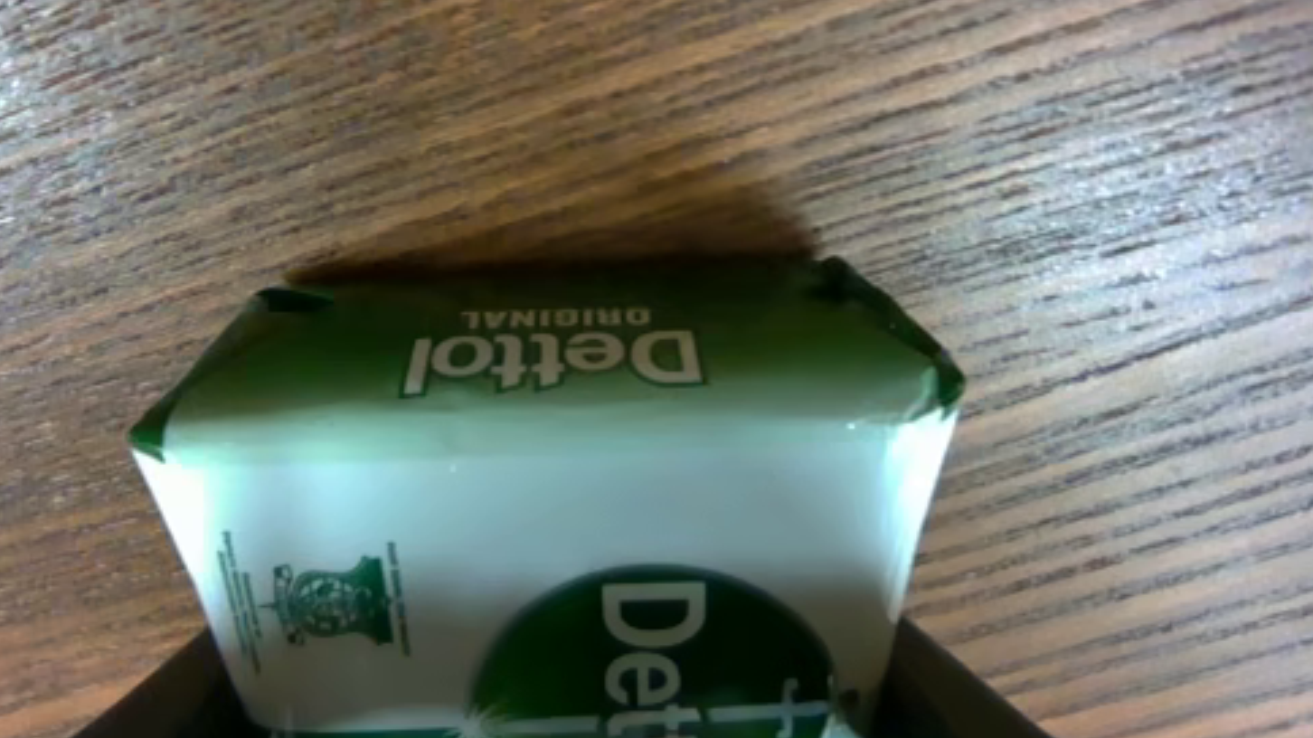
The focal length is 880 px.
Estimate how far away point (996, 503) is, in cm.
9.5
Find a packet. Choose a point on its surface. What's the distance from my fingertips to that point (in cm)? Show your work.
Where the fingertips would meet: pixel (584, 599), depth ≈ 9.5 cm
Packet: pixel (543, 492), depth ≈ 5.7 cm
Forward = object depth - fingertip depth = 5.7 - 9.5 = -3.8 cm
Right of the fingertips ≈ -0.3 cm
Down from the fingertips ≈ -2.1 cm
Straight-line distance = √(forward² + right² + down²) = √((-3.8)² + (-0.3)² + (-2.1)²) = 4.4 cm
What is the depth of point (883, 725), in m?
0.069
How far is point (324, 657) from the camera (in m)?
0.062
